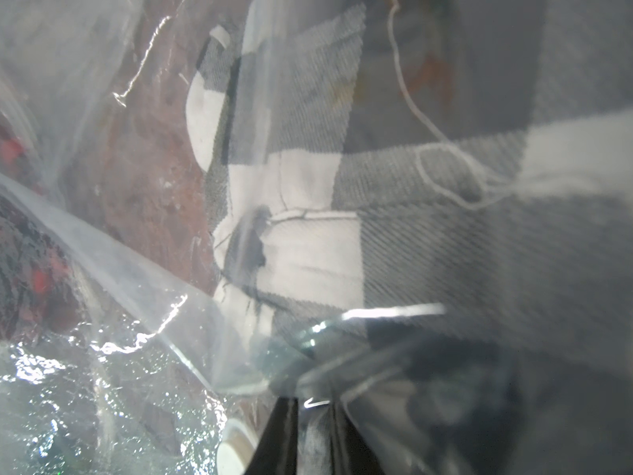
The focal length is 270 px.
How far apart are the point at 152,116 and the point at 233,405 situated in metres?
0.175

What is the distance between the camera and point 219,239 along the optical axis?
0.461 ft

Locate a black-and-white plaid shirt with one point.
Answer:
[434,205]

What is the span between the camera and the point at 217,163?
5.31 inches

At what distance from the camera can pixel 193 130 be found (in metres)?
0.143

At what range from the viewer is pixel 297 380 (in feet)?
0.342

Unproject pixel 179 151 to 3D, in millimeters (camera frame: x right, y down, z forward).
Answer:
(-82, -48, 159)

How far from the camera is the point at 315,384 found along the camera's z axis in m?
0.091

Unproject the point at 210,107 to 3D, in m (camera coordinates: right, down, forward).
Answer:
(-0.054, -0.062, 0.135)

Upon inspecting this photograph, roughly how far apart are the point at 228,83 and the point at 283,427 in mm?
133

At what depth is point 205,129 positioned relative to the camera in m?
0.138

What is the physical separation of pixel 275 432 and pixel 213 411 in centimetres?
12.7

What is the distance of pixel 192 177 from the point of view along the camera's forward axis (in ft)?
0.507

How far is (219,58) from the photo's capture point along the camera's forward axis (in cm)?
13.0

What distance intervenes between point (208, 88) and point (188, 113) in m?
0.019

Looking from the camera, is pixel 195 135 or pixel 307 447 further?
pixel 195 135
